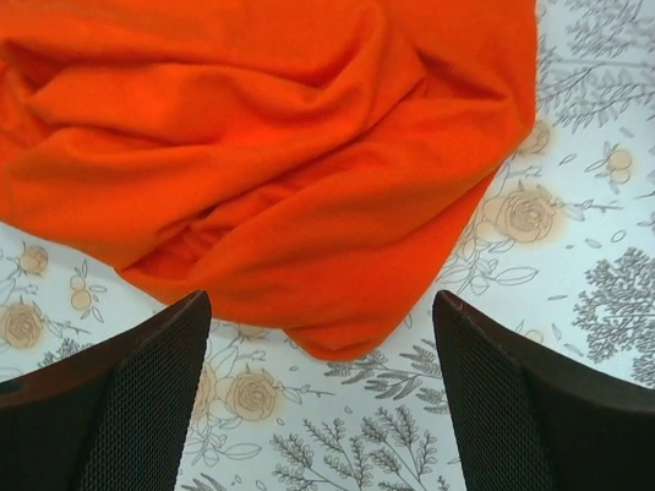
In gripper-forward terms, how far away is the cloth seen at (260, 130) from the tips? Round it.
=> 4 inches
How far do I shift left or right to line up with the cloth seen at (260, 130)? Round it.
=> left: 1 inch
